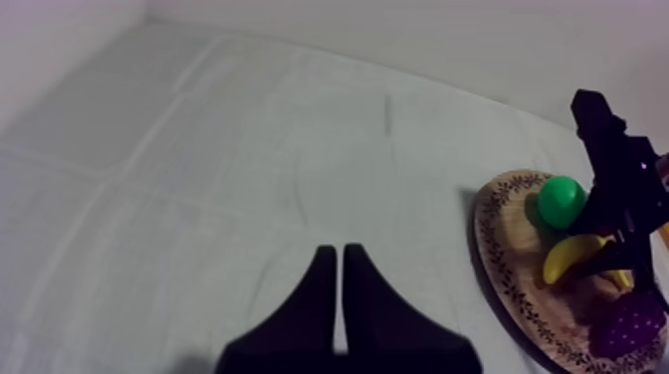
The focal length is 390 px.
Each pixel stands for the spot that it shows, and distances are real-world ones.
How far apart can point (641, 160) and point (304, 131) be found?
14.62 inches

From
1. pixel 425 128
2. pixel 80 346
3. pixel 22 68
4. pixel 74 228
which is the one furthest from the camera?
pixel 425 128

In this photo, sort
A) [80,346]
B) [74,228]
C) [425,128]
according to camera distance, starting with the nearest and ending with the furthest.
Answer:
1. [80,346]
2. [74,228]
3. [425,128]

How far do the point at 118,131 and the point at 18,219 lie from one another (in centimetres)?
15.8

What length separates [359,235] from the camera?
0.369 metres

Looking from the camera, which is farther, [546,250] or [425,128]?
[425,128]

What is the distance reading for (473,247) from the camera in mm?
388

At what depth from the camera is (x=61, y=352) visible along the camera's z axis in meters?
0.227

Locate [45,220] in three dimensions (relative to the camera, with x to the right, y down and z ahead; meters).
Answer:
(-0.278, 0.029, 0.293)

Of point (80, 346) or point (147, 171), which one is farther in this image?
point (147, 171)

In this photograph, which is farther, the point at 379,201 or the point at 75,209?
the point at 379,201

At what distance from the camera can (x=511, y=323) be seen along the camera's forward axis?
32.4cm

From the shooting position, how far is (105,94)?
428mm

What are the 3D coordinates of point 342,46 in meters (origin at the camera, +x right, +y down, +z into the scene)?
(0.014, -0.239, 0.610)

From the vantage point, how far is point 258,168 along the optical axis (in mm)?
401

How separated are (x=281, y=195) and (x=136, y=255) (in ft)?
0.500

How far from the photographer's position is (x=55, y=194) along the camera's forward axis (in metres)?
0.314

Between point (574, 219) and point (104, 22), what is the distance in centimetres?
71.3

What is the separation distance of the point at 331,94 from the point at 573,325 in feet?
1.389

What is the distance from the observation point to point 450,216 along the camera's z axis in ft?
1.354

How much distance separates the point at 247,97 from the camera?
480mm

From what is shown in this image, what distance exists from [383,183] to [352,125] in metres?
0.101

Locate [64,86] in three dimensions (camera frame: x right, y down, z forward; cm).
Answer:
(-37.2, -14.4, 42.0)
